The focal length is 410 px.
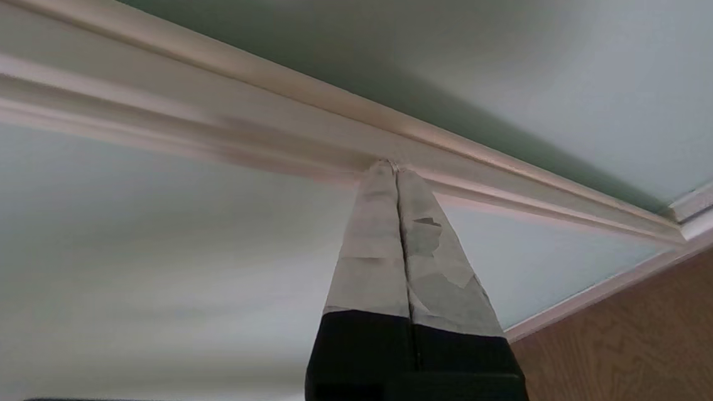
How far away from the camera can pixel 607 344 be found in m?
0.585

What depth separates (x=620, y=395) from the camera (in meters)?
0.561

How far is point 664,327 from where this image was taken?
539 mm

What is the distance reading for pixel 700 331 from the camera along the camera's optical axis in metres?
0.512

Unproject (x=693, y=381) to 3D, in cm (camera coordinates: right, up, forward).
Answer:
(42.8, -23.0, 50.8)

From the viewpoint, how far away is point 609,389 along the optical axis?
572 millimetres

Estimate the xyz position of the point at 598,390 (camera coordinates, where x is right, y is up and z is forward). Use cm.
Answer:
(35.2, -27.6, 58.1)

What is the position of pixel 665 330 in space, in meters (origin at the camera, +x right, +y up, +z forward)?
(0.416, -0.175, 0.537)

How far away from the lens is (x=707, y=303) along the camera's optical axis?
511 mm

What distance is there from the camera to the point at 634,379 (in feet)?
1.809

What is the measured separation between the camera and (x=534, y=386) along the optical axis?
0.642 metres

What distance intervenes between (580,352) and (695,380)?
13.5cm

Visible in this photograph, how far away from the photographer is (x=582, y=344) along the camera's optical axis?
0.608m

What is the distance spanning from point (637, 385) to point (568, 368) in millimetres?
90
